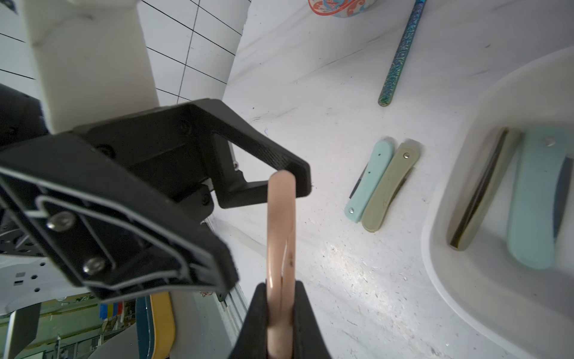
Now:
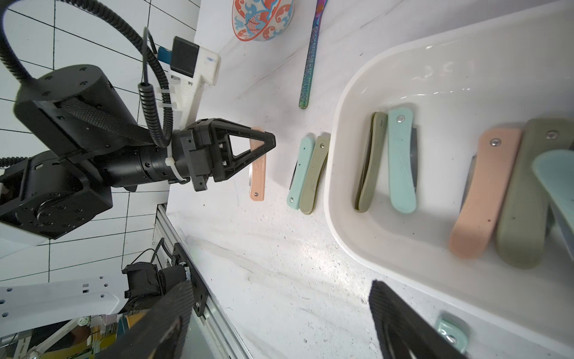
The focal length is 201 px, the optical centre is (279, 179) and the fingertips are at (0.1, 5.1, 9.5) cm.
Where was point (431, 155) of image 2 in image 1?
out of view
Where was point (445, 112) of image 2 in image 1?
out of view
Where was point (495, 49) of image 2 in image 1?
out of view
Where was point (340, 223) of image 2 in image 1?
[438, 264]
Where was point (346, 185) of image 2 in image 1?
[446, 215]
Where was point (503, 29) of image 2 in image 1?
out of view
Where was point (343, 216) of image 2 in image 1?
[438, 253]
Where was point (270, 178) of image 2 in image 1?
[323, 178]
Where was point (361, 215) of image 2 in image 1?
[457, 254]
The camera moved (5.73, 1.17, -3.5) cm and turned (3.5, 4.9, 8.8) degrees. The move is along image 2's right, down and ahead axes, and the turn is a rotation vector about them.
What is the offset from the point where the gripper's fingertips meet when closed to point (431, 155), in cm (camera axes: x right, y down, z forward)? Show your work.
In image 1: out of view, so can't triangulate
Depth by eye ≈ 19.0 cm
Right of the camera = (x - centre x) * depth / focal length = (431 - 279) * 19.0 / 201 = 14.4 cm
Down from the camera = (y - centre y) * depth / focal length = (155 - 179) * 19.0 / 201 = -2.3 cm
Offset = (right, down, depth) - fingertips = (14.4, -2.3, 19.0) - (0.1, 5.1, 9.5) = (14.3, -7.4, 9.5) cm
Between the fingers? no
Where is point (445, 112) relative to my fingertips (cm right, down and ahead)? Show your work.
In image 1: out of view, so can't triangulate
Depth by eye ≈ 18.5 cm
Right of the camera ≈ 15.3 cm
Down from the camera ≈ -5.8 cm
Offset = (right, down, depth) - fingertips = (15.3, -5.8, 18.5) - (0.1, 5.1, 9.5) = (15.2, -10.9, 9.0) cm
Between the fingers? no
